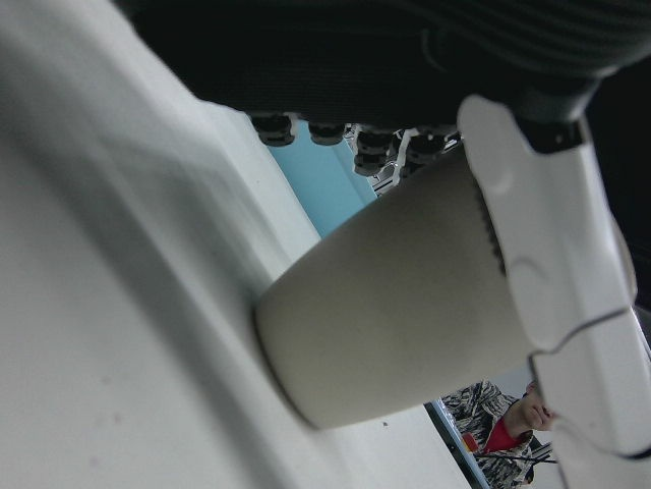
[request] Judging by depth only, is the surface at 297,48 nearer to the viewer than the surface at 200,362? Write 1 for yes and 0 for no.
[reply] 1
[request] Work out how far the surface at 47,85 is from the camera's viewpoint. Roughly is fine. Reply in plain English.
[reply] The camera is 5 inches from the surface at 47,85.
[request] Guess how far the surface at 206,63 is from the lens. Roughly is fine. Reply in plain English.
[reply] It's 3 inches away.
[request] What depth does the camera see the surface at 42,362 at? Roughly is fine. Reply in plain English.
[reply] Maybe 3 inches.
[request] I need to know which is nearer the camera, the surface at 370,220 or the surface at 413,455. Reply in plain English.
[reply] The surface at 370,220 is the nearer one.
